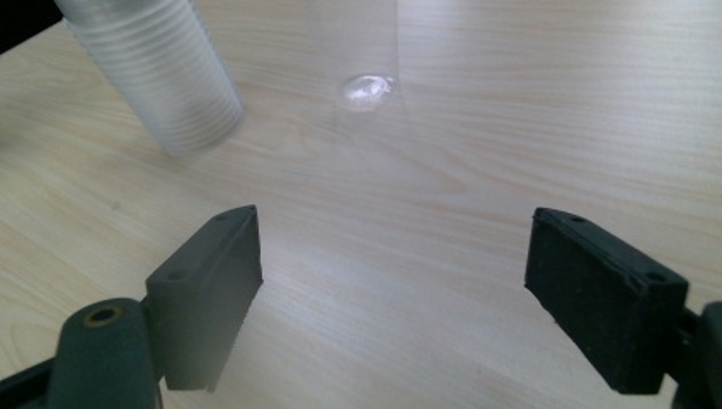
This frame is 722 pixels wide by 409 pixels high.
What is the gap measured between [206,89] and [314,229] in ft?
0.403

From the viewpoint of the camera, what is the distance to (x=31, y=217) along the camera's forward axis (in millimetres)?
250

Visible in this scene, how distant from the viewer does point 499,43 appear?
278 mm

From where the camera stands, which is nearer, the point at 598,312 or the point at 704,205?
the point at 598,312

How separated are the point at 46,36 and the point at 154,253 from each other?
46.9 cm

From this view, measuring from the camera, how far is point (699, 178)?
6.91 inches

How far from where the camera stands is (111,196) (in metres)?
0.248

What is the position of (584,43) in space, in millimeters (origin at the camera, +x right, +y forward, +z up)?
(158, 259, 113)

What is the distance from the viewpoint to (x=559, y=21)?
28.3 centimetres

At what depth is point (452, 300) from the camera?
0.526 feet

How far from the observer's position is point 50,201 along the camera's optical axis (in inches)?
10.11

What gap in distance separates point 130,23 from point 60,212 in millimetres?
139

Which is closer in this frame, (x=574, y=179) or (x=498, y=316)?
(x=498, y=316)

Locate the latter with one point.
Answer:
(356, 60)

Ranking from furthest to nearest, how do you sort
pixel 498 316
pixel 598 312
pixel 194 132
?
pixel 194 132 > pixel 498 316 > pixel 598 312

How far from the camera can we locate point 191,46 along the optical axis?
22.2 cm

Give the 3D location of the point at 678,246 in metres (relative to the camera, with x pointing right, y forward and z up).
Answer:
(0.136, 0.157, -0.018)

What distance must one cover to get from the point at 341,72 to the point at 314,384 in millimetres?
209
